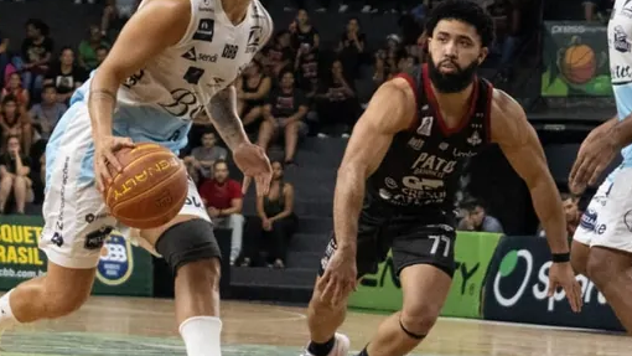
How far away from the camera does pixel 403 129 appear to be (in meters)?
7.71

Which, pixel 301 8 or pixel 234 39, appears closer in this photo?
pixel 234 39

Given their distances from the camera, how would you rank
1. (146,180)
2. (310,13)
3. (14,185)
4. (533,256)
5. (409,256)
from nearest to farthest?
(146,180), (409,256), (533,256), (14,185), (310,13)

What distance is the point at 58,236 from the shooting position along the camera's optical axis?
7.08 m

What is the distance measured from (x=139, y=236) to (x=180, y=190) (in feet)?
2.27

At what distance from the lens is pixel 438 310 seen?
790cm

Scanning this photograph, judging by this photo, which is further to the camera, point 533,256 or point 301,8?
point 301,8

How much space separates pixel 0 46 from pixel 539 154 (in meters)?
17.6

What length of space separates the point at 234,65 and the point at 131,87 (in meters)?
0.47

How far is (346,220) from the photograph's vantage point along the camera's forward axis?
7164 millimetres

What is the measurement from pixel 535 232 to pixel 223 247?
5.09 m

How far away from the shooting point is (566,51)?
21.3 metres

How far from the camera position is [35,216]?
66.0 feet

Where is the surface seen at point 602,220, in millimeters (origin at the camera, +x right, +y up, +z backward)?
(1403, -206, -7787)

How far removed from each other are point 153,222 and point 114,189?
0.25 m

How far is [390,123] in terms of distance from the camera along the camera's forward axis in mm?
7581

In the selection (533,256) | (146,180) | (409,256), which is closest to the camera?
(146,180)

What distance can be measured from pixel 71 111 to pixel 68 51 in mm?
15987

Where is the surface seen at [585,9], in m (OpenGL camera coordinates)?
(3.88, 2.43, -22.89)

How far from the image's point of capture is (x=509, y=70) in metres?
22.6

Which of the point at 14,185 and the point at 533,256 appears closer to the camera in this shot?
the point at 533,256

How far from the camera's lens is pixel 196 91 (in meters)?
7.15

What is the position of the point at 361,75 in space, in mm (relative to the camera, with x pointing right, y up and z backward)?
(685, 1559, -24170)
